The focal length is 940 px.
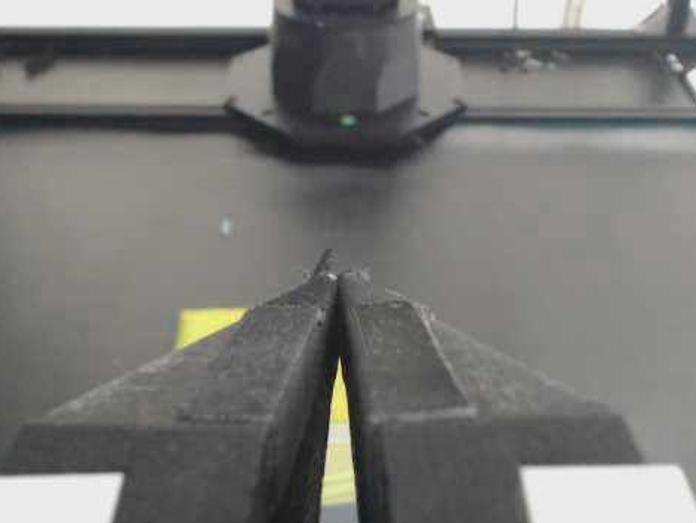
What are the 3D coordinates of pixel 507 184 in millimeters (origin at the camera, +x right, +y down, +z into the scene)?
(121, -59, 716)

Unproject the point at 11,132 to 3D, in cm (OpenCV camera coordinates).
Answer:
(-28.3, -10.8, 79.3)

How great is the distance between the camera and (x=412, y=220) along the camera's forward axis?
0.67 metres

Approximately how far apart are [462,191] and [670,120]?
22.9cm

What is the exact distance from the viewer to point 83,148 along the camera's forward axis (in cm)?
76.8

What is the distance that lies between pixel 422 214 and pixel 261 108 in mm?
183

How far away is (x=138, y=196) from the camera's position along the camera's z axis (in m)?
0.70

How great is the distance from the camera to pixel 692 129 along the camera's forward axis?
2.658 feet

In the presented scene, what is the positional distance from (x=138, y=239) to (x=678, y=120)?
18.54 inches

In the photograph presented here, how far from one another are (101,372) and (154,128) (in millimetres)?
322

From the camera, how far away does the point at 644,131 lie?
2.645 ft

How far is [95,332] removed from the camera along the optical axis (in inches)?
22.33

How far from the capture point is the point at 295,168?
0.74m

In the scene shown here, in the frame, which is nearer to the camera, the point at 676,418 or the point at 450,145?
the point at 676,418

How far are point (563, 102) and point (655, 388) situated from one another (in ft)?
1.30

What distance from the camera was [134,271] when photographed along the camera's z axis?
615 millimetres

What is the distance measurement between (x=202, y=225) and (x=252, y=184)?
6.8cm

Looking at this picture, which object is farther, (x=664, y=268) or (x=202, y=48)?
(x=202, y=48)

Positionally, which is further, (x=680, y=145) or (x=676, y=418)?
(x=680, y=145)

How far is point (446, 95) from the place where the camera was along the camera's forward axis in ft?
2.63

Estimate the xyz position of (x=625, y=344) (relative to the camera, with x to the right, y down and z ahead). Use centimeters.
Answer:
(16.1, 4.8, 54.5)
